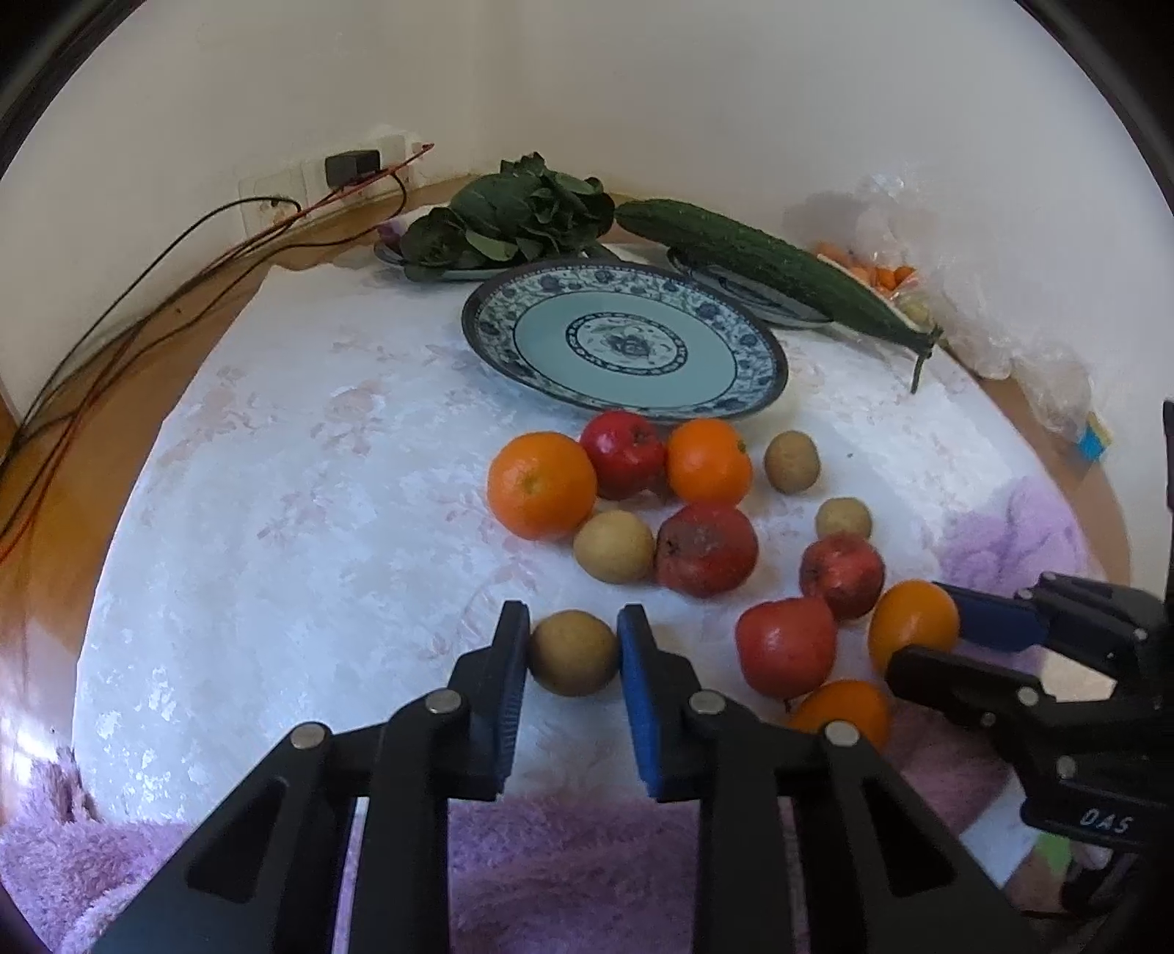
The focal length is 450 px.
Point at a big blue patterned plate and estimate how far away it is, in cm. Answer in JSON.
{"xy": [596, 336], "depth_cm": 23.5}
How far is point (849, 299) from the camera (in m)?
0.252
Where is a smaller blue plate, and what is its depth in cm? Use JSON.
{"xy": [768, 303], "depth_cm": 30.6}
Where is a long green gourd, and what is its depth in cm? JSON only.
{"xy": [715, 240], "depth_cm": 28.8}
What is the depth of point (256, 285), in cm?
29.7
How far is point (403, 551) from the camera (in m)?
0.144
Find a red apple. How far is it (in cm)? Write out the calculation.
Position in the image: (625, 448)
Edges: (609, 411), (639, 491)
Size in pixels = √((639 − 609)² + (491 − 411)²) = 85 px
Real size ≈ 3.0 cm
Distance = focal length × real size ÷ size in pixels = 450 × 3.0 ÷ 85 = 15.9 cm
